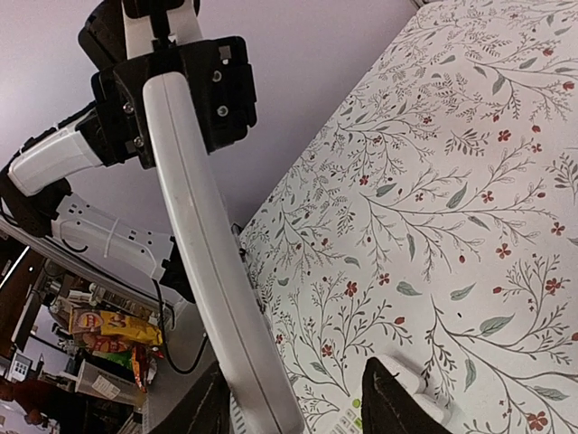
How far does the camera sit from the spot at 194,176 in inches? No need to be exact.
3 inches
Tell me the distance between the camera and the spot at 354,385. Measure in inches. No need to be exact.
11 inches
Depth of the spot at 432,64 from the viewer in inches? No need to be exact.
17 inches
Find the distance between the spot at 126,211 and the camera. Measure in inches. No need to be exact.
24 inches
